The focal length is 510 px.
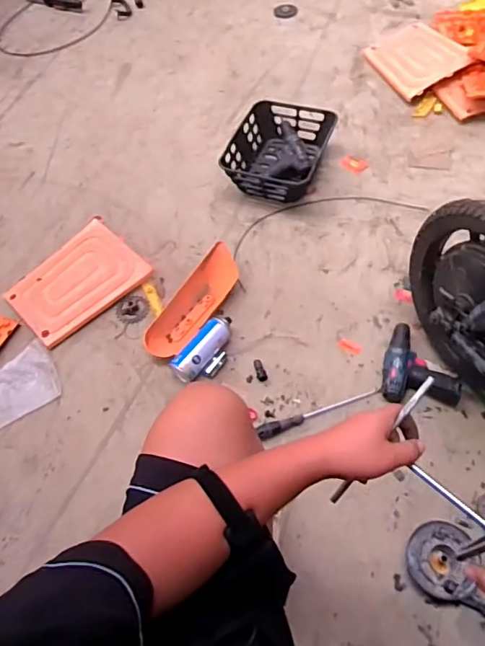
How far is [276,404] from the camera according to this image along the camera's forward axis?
3.762ft

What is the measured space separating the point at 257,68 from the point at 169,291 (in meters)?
1.07

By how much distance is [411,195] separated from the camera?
147.1cm

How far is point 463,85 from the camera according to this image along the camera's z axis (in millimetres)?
1675

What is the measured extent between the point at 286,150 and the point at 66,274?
754 mm

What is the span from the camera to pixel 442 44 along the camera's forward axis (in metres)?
1.75

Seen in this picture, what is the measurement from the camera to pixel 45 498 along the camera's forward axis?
3.513 ft

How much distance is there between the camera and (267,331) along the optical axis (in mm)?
1263

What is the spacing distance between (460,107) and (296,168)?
0.61 m

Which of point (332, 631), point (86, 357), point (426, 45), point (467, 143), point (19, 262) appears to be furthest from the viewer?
point (426, 45)

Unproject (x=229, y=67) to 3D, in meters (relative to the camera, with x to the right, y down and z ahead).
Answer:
(-0.050, -0.965, 1.912)

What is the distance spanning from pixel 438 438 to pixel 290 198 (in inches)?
31.09

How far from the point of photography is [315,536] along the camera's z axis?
1.00 meters

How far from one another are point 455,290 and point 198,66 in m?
1.43

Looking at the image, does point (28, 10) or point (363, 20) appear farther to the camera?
point (28, 10)

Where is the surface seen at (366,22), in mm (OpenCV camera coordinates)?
(504, -1218, 2053)

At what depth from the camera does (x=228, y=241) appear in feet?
4.72

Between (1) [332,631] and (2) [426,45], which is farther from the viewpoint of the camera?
(2) [426,45]

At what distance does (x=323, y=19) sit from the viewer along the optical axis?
206.8 centimetres

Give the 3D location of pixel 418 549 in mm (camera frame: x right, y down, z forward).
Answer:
(327, 421, 942)

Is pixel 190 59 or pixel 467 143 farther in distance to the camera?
pixel 190 59

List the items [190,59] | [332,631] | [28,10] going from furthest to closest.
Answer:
[28,10], [190,59], [332,631]

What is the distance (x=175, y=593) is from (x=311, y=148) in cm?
138.2
